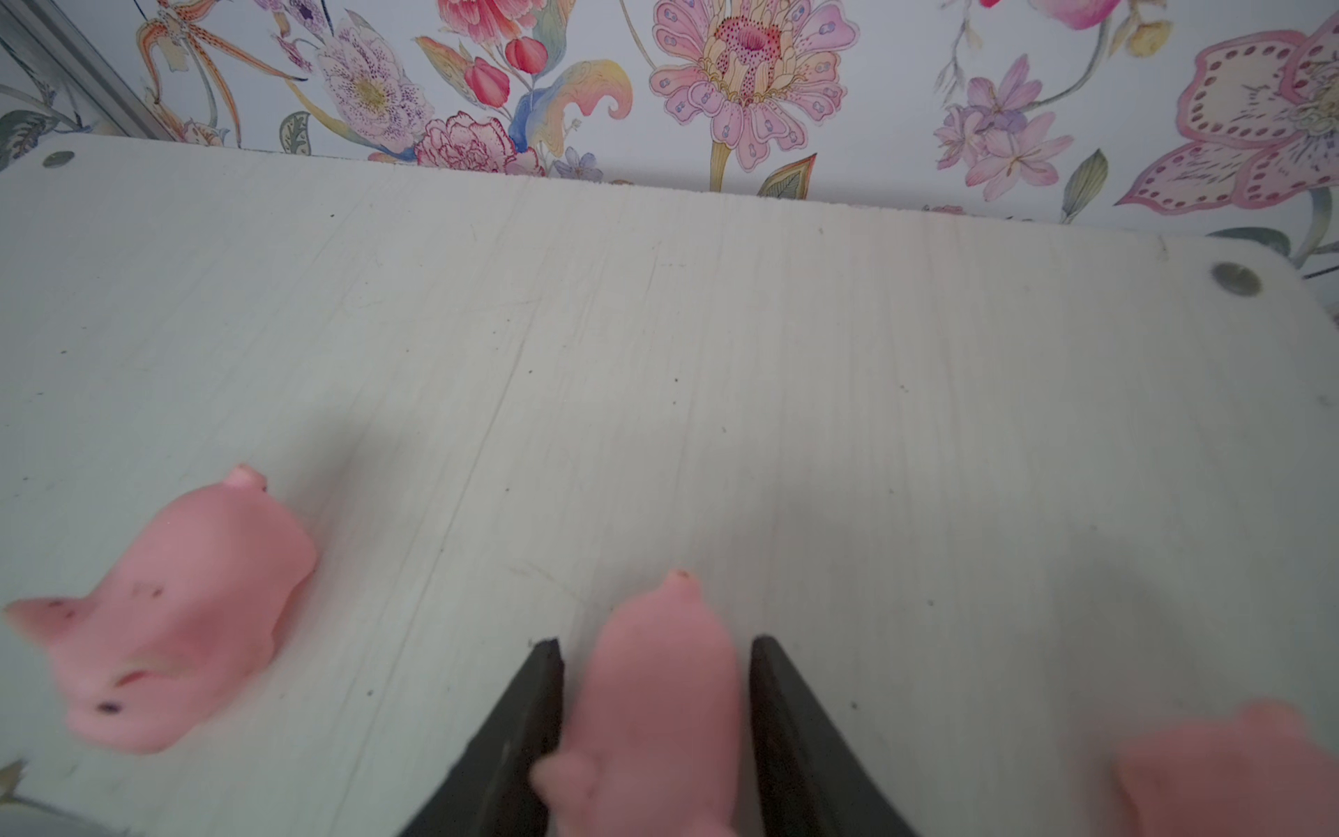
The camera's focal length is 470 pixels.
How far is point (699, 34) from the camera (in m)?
0.35
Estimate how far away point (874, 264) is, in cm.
15.8
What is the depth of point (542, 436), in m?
0.13
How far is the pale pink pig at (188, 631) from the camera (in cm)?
9.0
